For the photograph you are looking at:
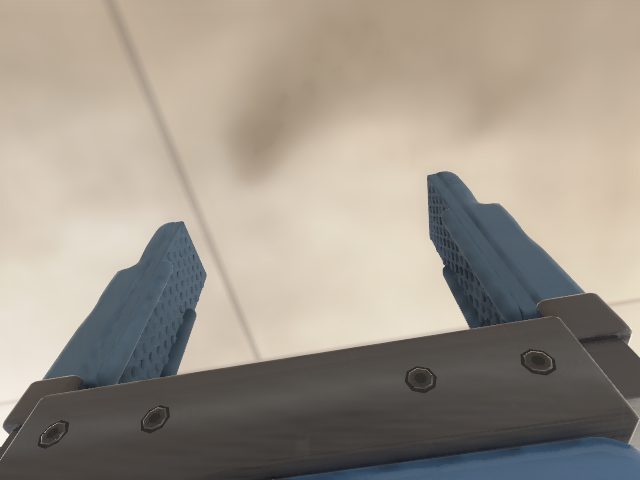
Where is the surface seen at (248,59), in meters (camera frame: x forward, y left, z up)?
(0.162, 0.030, 0.077)

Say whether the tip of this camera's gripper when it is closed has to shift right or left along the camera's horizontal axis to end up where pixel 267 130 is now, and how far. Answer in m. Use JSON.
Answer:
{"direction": "left", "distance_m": 0.020}

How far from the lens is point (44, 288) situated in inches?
8.75

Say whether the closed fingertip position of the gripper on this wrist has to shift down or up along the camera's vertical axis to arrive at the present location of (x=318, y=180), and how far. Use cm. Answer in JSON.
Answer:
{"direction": "up", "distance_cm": 2.5}

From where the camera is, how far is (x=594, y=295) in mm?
77

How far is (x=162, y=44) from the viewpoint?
158 millimetres

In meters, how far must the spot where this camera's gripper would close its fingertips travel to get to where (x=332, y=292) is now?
0.09

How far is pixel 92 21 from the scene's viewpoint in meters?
0.15

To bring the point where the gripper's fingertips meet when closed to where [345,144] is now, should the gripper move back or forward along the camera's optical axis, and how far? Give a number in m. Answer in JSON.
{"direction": "forward", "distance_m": 0.030}

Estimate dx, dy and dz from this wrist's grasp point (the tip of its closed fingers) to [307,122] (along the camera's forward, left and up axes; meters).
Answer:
(0.024, 0.002, 0.050)

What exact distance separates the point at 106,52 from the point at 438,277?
0.661 ft

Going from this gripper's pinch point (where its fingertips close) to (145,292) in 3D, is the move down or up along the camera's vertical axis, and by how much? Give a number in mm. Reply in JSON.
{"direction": "down", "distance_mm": 20}

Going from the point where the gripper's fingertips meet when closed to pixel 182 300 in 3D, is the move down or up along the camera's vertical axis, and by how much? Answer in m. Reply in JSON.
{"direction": "down", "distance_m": 0.026}

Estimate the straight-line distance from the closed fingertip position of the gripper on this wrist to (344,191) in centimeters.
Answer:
5.0

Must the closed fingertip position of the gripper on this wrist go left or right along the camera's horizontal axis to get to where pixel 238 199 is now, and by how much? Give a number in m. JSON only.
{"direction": "left", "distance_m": 0.038}

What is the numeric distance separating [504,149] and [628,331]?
0.14 metres

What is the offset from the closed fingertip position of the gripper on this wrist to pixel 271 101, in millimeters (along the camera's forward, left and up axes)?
(18, 18, 58)

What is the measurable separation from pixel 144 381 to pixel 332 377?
3.5 centimetres

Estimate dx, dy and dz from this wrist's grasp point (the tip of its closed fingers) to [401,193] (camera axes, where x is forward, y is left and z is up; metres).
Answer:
(0.045, -0.047, 0.019)

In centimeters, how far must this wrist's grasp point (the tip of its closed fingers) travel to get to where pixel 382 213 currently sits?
6.4
